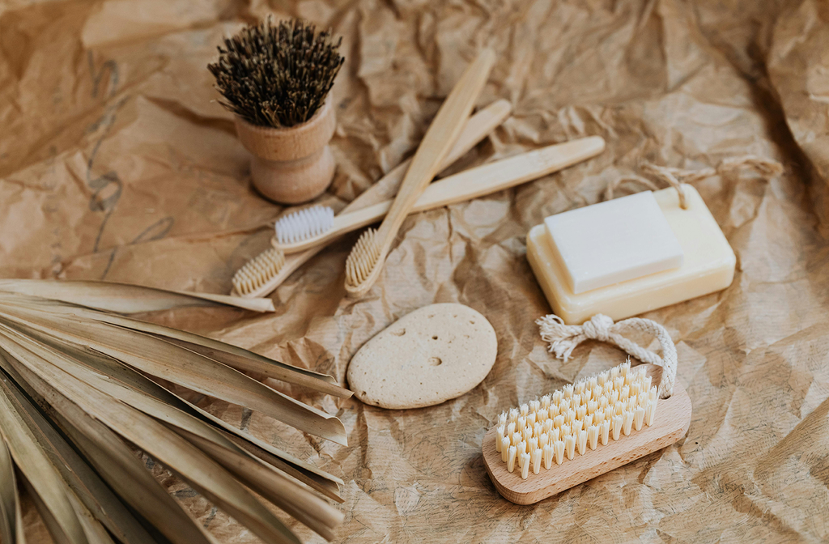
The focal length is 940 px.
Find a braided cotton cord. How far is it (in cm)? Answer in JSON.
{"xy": [614, 335], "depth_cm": 44.4}
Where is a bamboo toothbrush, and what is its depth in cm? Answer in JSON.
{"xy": [433, 196], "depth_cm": 50.0}
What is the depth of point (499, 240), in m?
0.494
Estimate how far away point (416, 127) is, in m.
0.545
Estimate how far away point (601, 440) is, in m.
0.402
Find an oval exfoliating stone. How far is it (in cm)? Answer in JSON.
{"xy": [423, 359], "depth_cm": 44.3}
